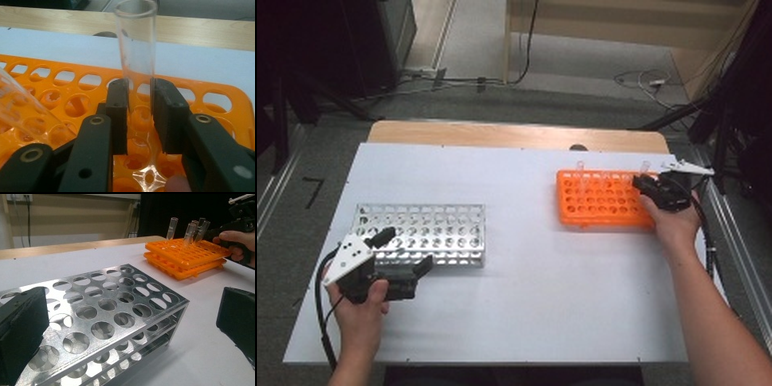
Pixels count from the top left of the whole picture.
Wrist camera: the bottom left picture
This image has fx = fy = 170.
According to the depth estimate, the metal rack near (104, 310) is 0.15 metres from the camera.
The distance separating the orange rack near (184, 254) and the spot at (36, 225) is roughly 1.37 metres.
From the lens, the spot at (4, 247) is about 1.86 metres away.
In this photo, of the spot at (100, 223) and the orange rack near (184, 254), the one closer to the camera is the orange rack near (184, 254).
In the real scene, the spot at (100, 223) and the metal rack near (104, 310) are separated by 1.72 metres, point to point.
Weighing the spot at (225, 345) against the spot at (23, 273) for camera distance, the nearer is the spot at (225, 345).
